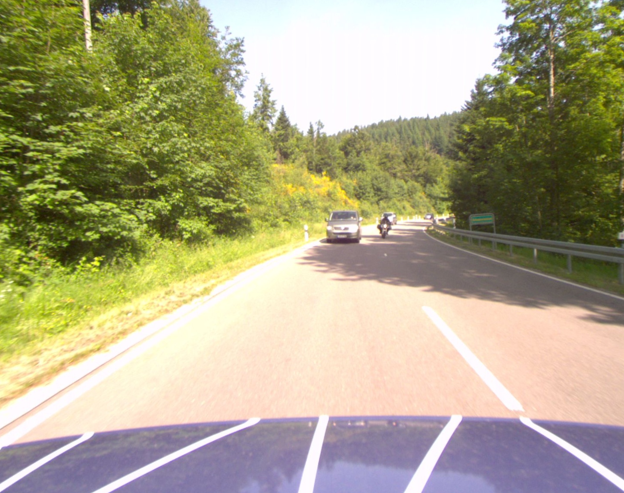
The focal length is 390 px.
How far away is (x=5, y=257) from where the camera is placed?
708 centimetres

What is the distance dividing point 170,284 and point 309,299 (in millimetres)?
4590

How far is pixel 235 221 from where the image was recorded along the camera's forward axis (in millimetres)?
23092

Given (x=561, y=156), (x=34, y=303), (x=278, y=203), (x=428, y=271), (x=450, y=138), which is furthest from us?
(x=450, y=138)

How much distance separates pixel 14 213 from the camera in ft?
27.9

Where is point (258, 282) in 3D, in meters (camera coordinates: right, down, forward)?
(-1.33, 0.90, 10.19)

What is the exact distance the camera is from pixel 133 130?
1175 centimetres

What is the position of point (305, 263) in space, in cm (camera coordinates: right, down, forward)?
(-20, 57, 1406)

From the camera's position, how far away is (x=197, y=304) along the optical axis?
25.6 ft

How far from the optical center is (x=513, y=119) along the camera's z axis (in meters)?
25.6

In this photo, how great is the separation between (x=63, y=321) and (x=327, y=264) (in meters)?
7.98

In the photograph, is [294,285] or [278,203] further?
[278,203]

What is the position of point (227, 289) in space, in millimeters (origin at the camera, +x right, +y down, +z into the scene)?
(-1949, 987, 9359)

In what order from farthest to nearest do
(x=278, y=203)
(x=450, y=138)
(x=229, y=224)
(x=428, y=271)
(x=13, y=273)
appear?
(x=450, y=138) > (x=278, y=203) > (x=229, y=224) > (x=428, y=271) > (x=13, y=273)

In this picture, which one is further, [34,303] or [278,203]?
[278,203]

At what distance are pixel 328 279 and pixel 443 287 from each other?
291 cm

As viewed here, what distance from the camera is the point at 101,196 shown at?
1181cm

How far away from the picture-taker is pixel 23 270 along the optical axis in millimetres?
8685

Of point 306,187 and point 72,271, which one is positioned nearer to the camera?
point 72,271

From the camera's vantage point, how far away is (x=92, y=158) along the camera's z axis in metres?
9.28

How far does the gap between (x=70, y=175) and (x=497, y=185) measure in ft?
78.3

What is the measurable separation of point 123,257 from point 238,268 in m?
3.31

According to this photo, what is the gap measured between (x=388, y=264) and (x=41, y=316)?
9567 mm
